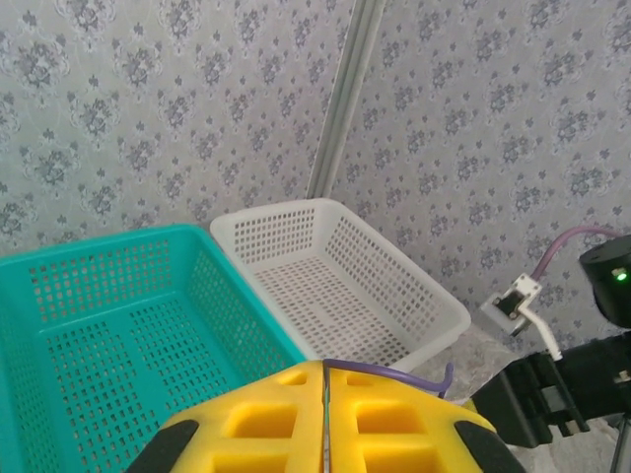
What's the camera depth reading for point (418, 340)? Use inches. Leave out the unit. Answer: 23.8
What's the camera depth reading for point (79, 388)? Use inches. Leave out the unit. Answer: 17.2
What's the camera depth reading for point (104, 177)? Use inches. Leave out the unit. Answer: 22.1
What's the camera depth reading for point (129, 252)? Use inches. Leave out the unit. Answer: 20.5
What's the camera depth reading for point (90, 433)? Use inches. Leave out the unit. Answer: 15.9
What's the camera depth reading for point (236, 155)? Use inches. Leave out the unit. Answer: 28.4
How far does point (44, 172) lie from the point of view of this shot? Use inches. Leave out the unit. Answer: 19.7
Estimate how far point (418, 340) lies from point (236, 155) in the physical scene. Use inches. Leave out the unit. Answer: 18.0
